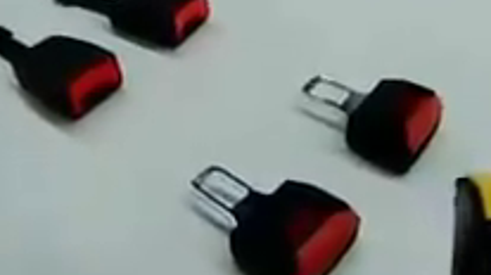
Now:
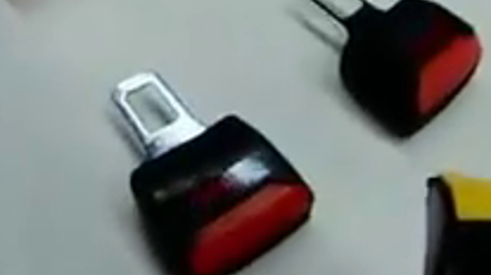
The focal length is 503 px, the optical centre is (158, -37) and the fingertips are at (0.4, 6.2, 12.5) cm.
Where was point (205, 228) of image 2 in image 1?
[299, 251]
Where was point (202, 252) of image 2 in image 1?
[302, 266]
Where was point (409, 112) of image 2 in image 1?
[404, 155]
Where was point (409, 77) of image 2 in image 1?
[399, 128]
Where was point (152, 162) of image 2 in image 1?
[245, 218]
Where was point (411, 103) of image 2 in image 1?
[404, 147]
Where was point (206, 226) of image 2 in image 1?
[300, 250]
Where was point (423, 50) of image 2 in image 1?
[403, 110]
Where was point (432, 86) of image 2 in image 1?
[415, 135]
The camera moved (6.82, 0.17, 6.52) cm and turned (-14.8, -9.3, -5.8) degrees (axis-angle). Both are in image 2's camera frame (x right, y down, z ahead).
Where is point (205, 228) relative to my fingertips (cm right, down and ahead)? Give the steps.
Match in image 1: (299, 251)
Lens distortion: too large to triangulate
Depth by eye ~ 13.6 cm
Right of the camera ~ 1.4 cm
Down from the camera ~ 8.0 cm
From the fingertips = (right, down, depth) - fingertips = (1.4, 8.0, 13.6) - (0.4, 6.2, 12.5) = (1.0, 1.8, 1.1) cm
Between the fingers? no
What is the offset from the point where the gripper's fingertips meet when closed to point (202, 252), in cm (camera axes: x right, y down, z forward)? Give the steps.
Match in image 1: (302, 266)
Lens distortion: too large to triangulate
Depth by eye ~ 13.3 cm
Right of the camera ~ 1.3 cm
Down from the camera ~ 8.7 cm
From the fingertips = (right, down, depth) - fingertips = (1.3, 8.7, 13.3) - (0.4, 6.2, 12.5) = (0.9, 2.5, 0.8) cm
Between the fingers? no
